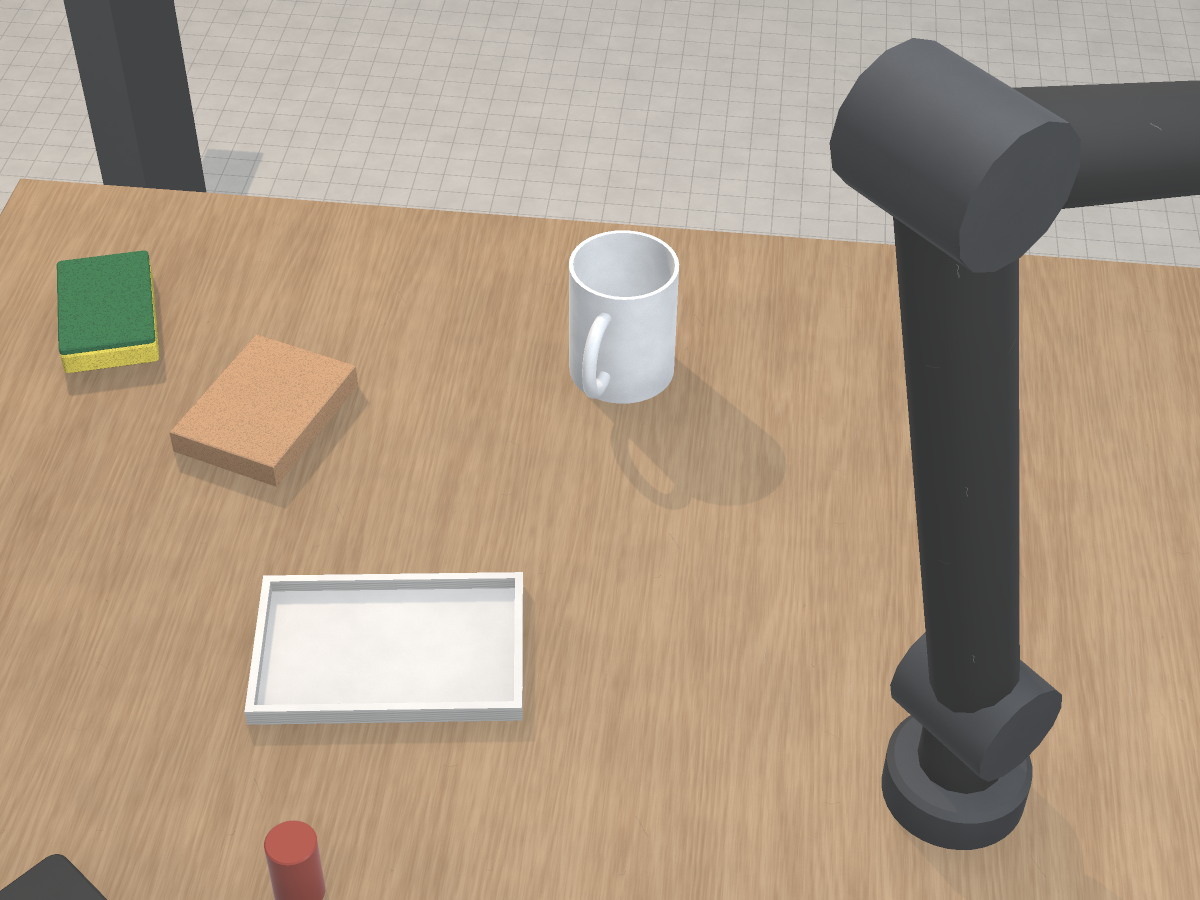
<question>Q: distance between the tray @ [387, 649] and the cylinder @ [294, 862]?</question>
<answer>About 19.8cm.</answer>
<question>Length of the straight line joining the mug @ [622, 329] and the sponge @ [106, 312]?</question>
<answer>It's about 39.3cm.</answer>
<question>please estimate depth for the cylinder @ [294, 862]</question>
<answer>The cylinder @ [294, 862] sits about 102.5cm away.</answer>
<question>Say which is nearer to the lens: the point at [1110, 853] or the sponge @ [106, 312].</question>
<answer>The point at [1110, 853] is closer to the camera.</answer>
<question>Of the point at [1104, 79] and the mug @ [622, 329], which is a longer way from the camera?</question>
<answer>The point at [1104, 79] is further away.</answer>
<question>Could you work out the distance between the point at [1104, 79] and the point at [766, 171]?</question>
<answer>~69.2cm</answer>
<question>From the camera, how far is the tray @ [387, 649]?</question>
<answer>Roughly 119.4cm.</answer>
